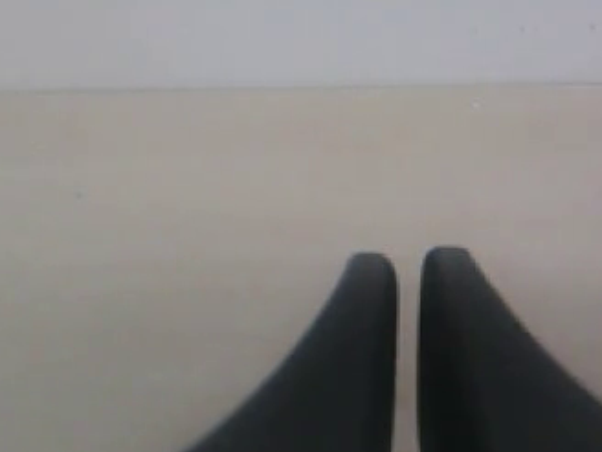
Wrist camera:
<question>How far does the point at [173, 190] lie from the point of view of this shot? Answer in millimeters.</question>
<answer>The depth is 584 millimeters.</answer>
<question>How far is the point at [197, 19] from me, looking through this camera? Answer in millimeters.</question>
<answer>684 millimeters or so.</answer>
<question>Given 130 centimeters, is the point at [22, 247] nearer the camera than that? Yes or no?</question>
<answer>Yes.</answer>
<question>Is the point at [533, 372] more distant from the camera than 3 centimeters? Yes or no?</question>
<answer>Yes.</answer>
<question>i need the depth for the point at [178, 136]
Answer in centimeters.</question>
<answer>Somewhere near 64.7 centimeters.</answer>
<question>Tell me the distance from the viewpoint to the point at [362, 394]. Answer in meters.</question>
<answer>About 0.083 meters from the camera.</answer>
